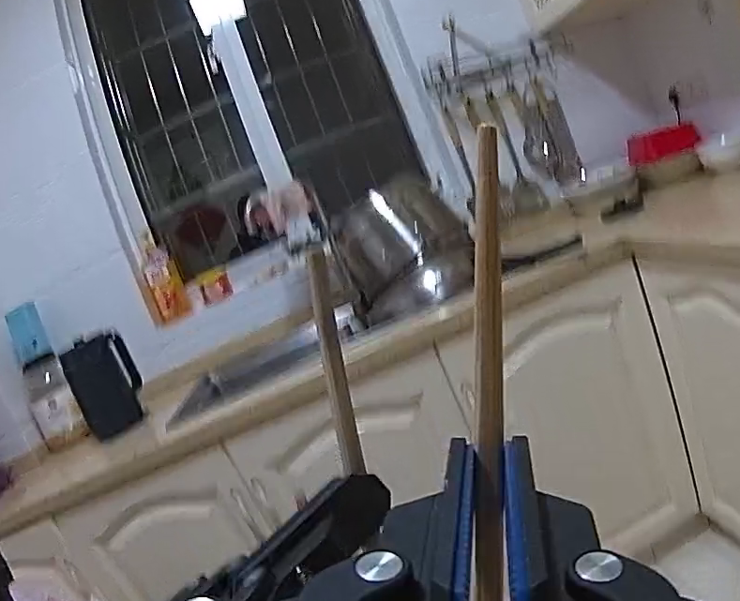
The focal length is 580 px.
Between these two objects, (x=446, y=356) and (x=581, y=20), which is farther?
(x=581, y=20)

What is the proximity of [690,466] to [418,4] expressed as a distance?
4.727ft

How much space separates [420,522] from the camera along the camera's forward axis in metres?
0.09

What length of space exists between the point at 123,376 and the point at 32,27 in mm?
1097

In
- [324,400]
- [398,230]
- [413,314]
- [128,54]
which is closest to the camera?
[324,400]

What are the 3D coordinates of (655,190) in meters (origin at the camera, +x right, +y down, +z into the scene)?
(0.754, -0.302, 1.400)

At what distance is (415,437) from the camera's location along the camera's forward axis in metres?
1.05

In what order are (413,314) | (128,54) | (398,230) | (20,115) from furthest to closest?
1. (128,54)
2. (20,115)
3. (398,230)
4. (413,314)

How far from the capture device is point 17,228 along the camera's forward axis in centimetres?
144.2

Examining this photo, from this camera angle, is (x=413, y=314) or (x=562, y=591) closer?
(x=562, y=591)

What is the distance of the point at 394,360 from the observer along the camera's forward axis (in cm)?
103.8

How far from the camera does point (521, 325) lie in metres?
1.06

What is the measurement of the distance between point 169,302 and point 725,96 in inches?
64.22

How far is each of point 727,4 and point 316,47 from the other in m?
1.14

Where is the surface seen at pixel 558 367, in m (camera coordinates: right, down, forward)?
(0.361, 0.129, 1.071)

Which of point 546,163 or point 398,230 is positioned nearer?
point 398,230

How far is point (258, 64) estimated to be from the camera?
5.198ft

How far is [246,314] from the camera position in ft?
5.23

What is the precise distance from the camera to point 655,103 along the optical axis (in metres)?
1.60

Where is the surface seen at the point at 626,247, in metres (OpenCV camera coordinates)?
(0.499, -0.106, 1.052)

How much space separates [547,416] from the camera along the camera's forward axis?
108.0 centimetres

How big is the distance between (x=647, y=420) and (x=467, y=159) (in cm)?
86.8

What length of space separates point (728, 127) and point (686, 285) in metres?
0.74
